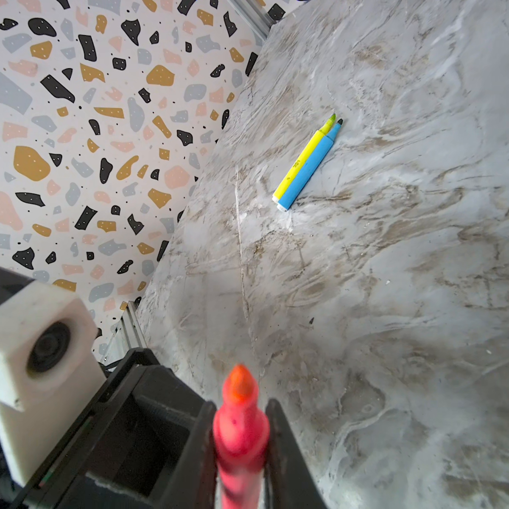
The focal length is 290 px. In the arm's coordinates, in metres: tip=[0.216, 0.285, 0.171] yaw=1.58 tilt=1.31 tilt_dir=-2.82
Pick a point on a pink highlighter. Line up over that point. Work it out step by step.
Pink highlighter: at (240, 421)
Where the gripper would land: (428, 455)
Gap right in the image ≈ 0.024 m (measured parallel to the ground, though from here the point appears left of the landing spot)
Gap up in the image ≈ -0.008 m (measured parallel to the ground, though from here the point appears above the landing spot)
Image right, in the arm's axes = (cos(yaw), sin(yaw)) = (cos(1.58), sin(1.58)) = (-0.009, 1.000)
Image up, in the arm's axes = (-sin(yaw), cos(yaw)) = (-1.000, -0.009)
Move = gap right × image right + gap up × image up = 0.024 × (-0.009, 1.000) + (-0.008) × (-1.000, -0.009) = (0.008, 0.024) m
Goal = tip + move = (0.216, 0.285) + (0.008, 0.024) = (0.224, 0.309) m
Length of the move = √(0.008² + 0.024²) = 0.025 m
Lined up before the move (within 0.02 m)? 0.025 ≥ 0.02, so no
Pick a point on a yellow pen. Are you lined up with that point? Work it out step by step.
Yellow pen: at (322, 131)
Where the gripper would land: (428, 455)
Gap right in the image ≈ 0.012 m (measured parallel to the ground, though from here the point appears left of the landing spot)
Gap up in the image ≈ 0.313 m
Image right, in the arm's axes = (cos(yaw), sin(yaw)) = (cos(1.58), sin(1.58)) = (-0.009, 1.000)
Image up, in the arm's axes = (-sin(yaw), cos(yaw)) = (-1.000, -0.009)
Move = gap right × image right + gap up × image up = 0.012 × (-0.009, 1.000) + 0.313 × (-1.000, -0.009) = (-0.313, 0.009) m
Goal = tip + move = (0.216, 0.285) + (-0.313, 0.009) = (-0.097, 0.294) m
Length of the move = √((-0.313)² + 0.009²) = 0.313 m
Lined up (within 0.02 m)? 0.313 ≥ 0.02, so no
